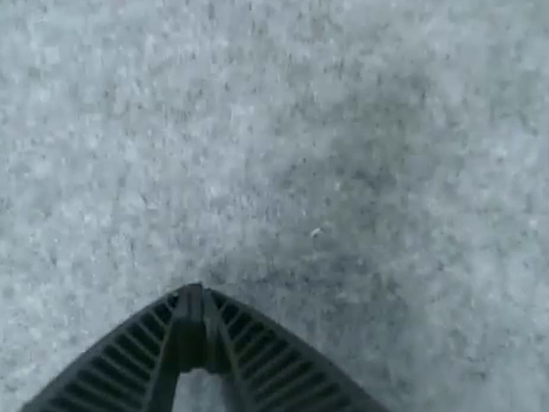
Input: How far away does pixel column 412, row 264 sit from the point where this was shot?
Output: Around 16 centimetres.
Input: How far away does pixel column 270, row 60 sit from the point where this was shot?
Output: Around 18 centimetres.
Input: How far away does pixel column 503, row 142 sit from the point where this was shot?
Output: Around 18 centimetres.
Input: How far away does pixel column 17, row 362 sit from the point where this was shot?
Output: Around 15 centimetres.
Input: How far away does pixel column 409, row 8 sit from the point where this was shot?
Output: Around 19 centimetres.
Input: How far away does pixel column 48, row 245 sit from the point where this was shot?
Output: Around 16 centimetres.
